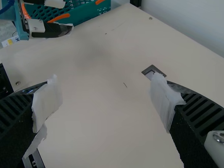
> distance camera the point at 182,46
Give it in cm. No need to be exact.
around 52 centimetres
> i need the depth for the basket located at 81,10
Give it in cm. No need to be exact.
around 61 centimetres
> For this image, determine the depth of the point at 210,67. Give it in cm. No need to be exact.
around 46 centimetres
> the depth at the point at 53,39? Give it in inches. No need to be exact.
around 24 inches
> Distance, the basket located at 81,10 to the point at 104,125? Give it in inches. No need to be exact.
around 19 inches
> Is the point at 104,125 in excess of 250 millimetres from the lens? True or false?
true
